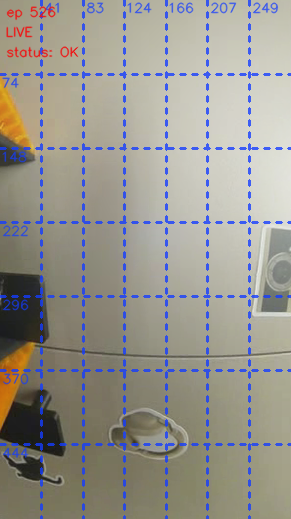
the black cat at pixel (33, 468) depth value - 19.7 centimeters.
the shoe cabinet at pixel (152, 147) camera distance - 15.1 centimeters.
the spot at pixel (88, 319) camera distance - 16.9 centimeters.
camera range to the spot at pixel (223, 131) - 14.5 centimeters.
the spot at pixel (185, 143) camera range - 14.9 centimeters.
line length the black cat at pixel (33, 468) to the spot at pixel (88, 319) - 15.4 centimeters.
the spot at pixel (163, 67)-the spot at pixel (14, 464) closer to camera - The spot at pixel (163, 67).
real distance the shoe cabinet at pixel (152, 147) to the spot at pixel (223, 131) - 4.3 centimeters.
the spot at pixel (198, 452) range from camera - 18.4 centimeters.
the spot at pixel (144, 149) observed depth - 15.1 centimeters.
